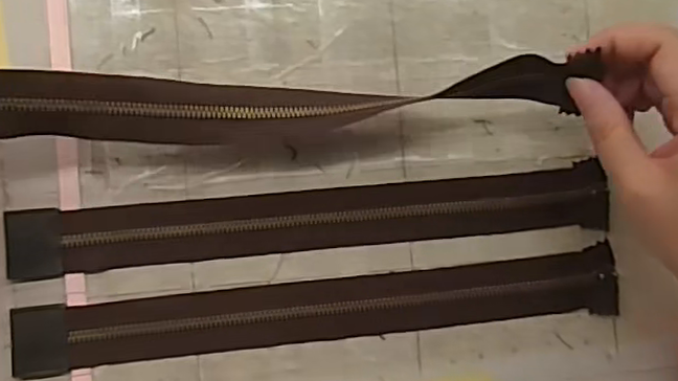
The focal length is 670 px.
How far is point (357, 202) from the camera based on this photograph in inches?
14.41

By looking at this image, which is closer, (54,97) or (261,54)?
(54,97)

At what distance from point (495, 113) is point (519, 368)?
14.3cm

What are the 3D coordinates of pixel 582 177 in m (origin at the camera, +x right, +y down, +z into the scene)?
(0.137, -0.007, 0.377)

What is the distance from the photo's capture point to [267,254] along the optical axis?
359 millimetres

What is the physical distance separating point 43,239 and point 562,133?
11.25 inches

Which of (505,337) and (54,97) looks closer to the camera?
(54,97)

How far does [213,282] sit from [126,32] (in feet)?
0.461

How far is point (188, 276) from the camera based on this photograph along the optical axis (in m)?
0.353

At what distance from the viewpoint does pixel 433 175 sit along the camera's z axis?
37.1 cm

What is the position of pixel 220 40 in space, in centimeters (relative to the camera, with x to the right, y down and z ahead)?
(-6.4, -8.1, 36.0)

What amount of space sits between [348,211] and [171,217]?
0.312 feet

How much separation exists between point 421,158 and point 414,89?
3.8 centimetres

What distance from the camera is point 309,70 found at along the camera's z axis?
36.4cm

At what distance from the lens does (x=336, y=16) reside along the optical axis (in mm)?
367

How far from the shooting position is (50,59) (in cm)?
34.8

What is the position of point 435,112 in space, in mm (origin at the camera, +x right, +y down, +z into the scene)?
(54, -43, 371)

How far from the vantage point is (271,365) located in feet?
1.173

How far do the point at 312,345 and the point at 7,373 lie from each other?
15.6cm

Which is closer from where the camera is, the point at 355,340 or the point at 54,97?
the point at 54,97

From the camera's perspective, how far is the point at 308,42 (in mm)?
364
